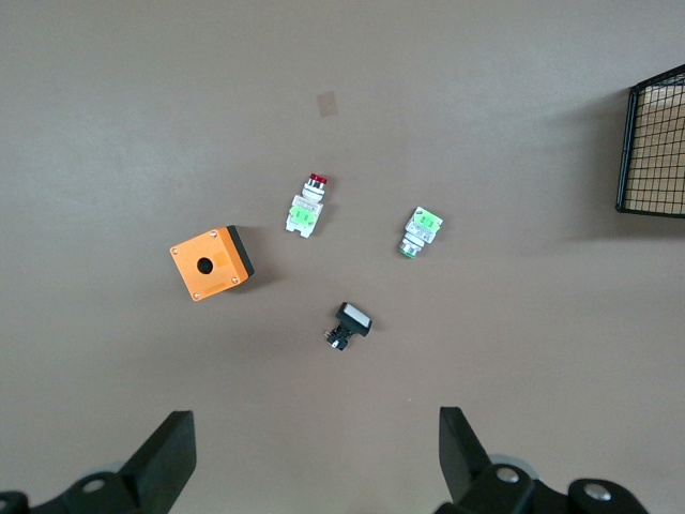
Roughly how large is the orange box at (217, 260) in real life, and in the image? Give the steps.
True size ≈ 8.7 cm
Endpoints: (182, 275), (244, 249)
Apparent size = √((244 − 182)² + (275 − 249)²) = 67 px
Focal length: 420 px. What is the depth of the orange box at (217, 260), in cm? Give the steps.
Depth = focal length × true size ÷ apparent size = 420 × 8.7 ÷ 67 = 54.5 cm
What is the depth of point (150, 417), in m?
0.65
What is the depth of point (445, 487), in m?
0.63
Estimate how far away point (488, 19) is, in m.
0.51
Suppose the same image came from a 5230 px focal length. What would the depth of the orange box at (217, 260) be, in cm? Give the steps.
Depth = focal length × true size ÷ apparent size = 5230 × 8.7 ÷ 67 = 679.1 cm
